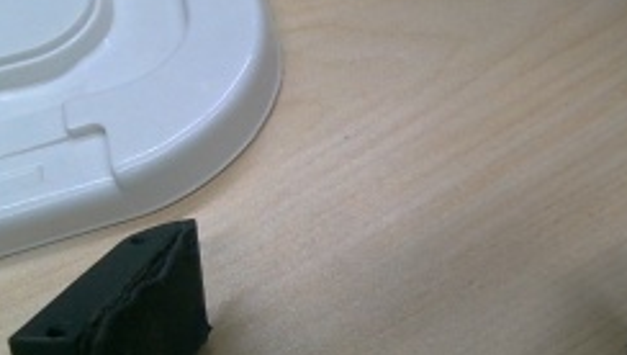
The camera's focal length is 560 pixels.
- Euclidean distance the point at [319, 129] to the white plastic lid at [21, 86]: 67 mm
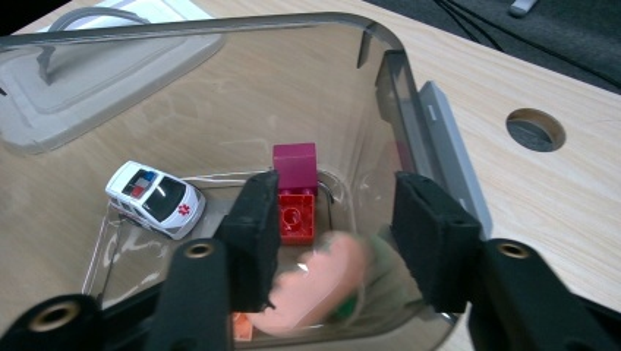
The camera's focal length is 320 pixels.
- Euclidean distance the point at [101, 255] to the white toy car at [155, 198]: 71 mm
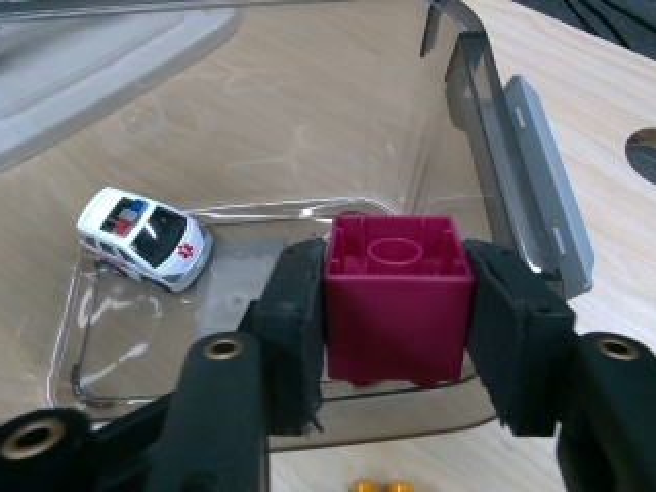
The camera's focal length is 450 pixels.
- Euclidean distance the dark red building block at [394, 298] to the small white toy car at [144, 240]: 181 mm
